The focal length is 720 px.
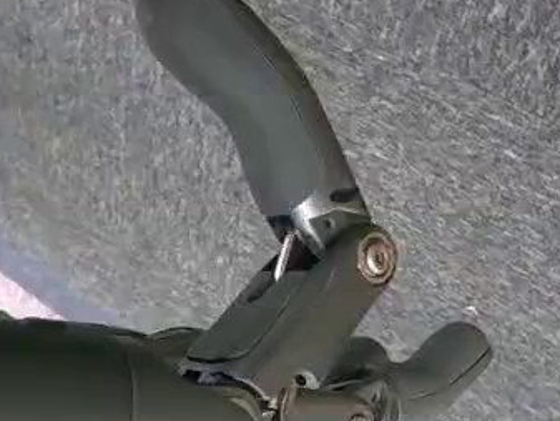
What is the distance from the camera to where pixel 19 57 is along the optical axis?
109.6cm

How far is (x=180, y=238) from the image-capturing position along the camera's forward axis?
3.547 feet

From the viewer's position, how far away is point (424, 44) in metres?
0.683

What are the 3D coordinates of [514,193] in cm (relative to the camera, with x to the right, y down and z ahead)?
(23.2, -1.6, 69.5)

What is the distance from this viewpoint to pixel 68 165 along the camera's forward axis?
1.154m

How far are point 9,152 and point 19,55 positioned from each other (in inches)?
8.07

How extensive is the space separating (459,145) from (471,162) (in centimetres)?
2.0

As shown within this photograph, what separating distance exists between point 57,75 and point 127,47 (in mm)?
162

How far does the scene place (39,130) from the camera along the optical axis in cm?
115.8

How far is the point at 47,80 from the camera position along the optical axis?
108.0 centimetres

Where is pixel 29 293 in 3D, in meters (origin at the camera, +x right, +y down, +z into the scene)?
(-0.490, 0.166, 1.454)

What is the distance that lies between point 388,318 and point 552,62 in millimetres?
389

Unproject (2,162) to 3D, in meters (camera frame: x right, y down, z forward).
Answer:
(-0.464, -0.079, 1.263)

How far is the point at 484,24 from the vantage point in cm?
63.8

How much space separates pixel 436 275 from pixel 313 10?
315mm

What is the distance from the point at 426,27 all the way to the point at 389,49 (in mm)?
47

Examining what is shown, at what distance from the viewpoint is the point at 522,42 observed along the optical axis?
0.624 metres

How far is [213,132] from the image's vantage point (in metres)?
0.934
